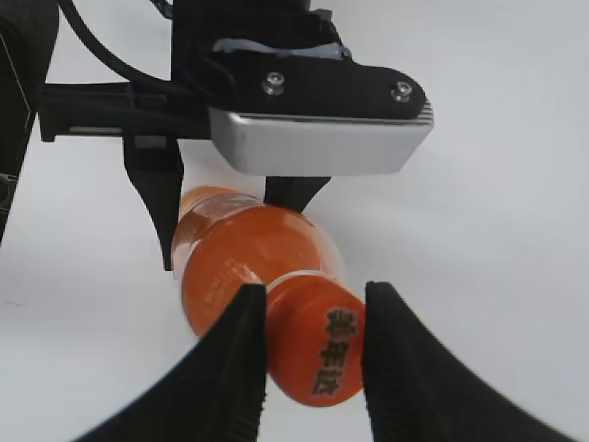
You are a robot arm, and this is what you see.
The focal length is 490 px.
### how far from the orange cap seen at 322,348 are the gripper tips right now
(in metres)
0.010 metres

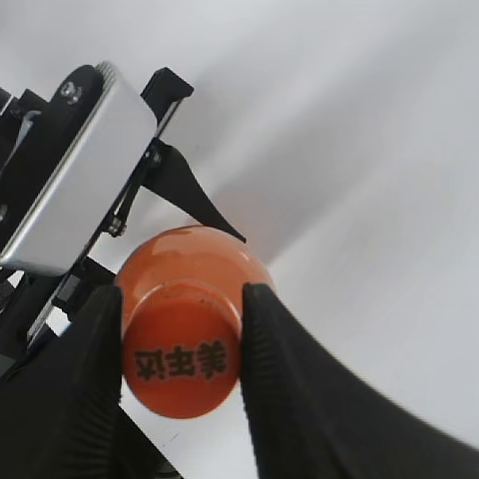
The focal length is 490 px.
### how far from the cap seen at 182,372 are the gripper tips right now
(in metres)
0.012 metres

